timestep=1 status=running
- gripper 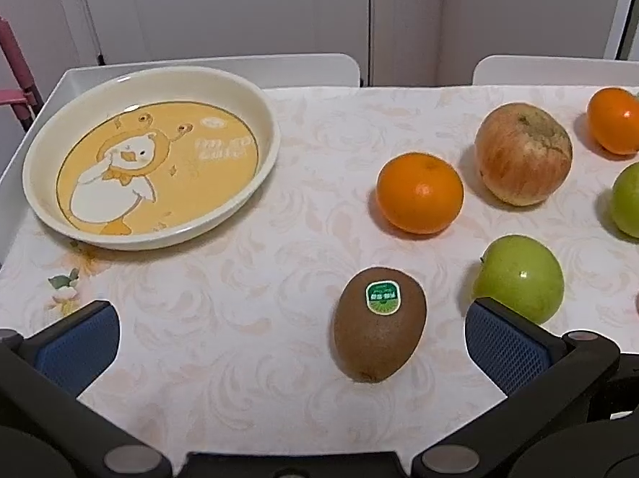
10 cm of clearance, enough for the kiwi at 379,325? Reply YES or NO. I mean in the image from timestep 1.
YES

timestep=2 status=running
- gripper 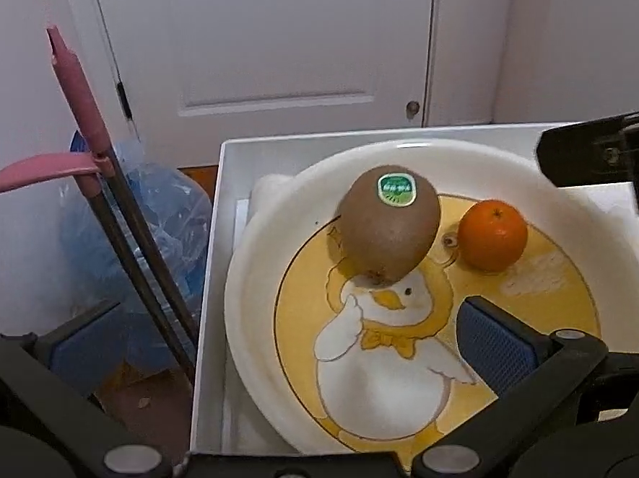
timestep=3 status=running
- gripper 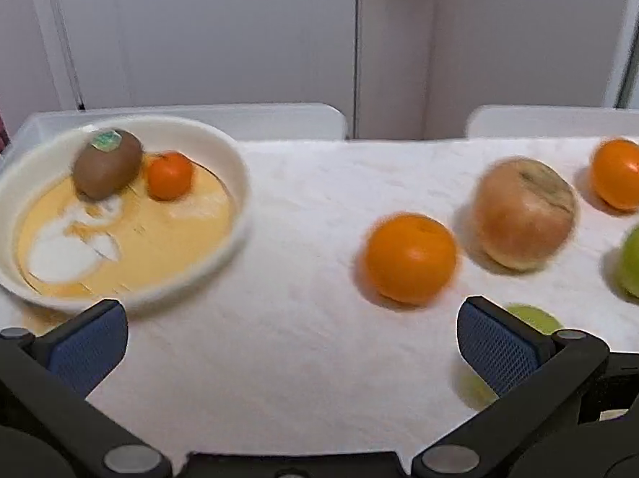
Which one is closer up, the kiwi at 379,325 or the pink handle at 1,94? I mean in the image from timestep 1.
Should be the kiwi.

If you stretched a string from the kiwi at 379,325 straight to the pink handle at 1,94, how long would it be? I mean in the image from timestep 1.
It's about 57 cm.

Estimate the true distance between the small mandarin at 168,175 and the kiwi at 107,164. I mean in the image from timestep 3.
It comes to 5 cm.

